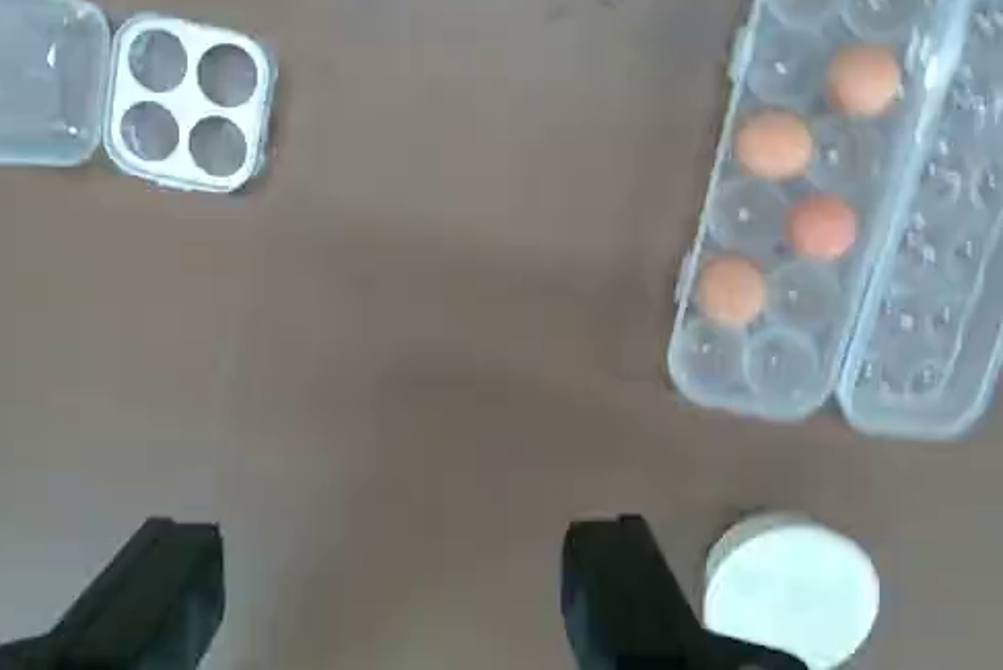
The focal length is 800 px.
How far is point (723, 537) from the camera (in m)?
0.588
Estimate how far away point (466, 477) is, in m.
0.596
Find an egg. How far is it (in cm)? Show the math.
Position in the image: (866, 69)
Endpoints: (863, 46), (863, 116)
Span in the image = 116 - 46 = 70 px
True span ≈ 4.1 cm
Distance from the camera = focal length * true span / span in the image = 800 * 4.1 / 70 = 46.9 cm
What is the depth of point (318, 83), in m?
0.538
